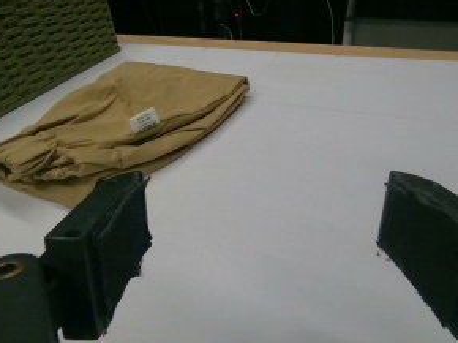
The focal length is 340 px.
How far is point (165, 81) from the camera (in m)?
0.372
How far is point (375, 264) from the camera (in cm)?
19.9
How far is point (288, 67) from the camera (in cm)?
43.6
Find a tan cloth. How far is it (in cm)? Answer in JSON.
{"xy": [79, 146], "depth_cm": 26.7}
